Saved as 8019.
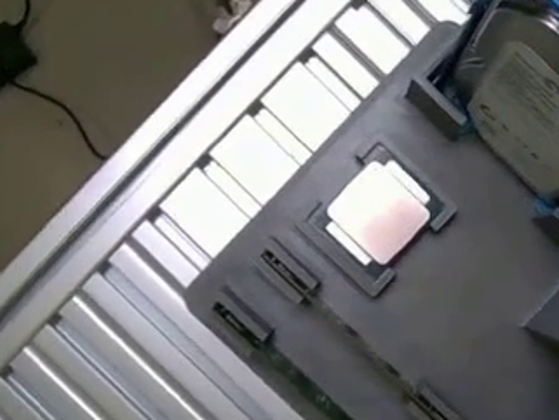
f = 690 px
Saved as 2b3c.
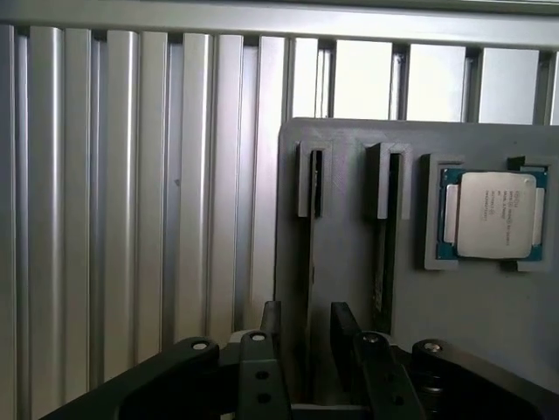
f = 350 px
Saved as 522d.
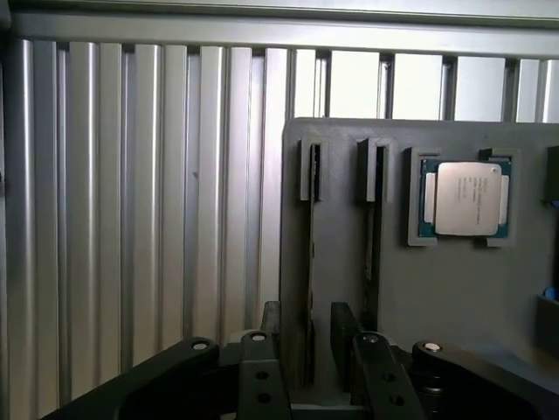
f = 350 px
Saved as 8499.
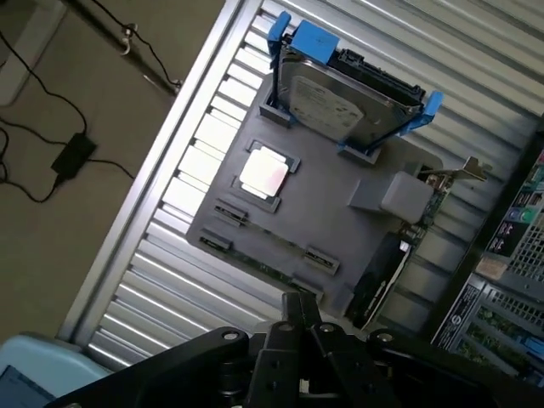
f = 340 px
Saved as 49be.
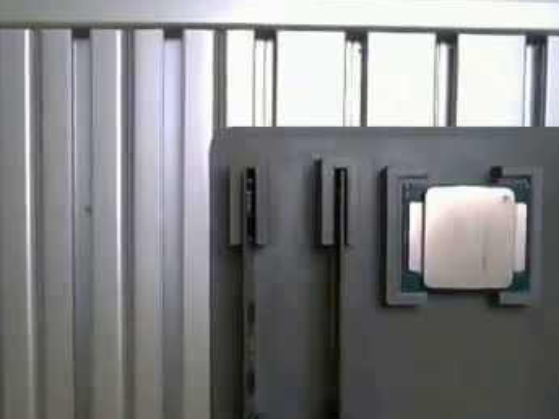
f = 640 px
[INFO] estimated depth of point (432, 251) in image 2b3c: 17.2 centimeters
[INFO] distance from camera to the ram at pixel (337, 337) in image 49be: 26.8 centimeters
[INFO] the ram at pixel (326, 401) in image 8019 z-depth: 35.8 centimeters
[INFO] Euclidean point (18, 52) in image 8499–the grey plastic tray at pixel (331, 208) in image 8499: 140.1 centimeters
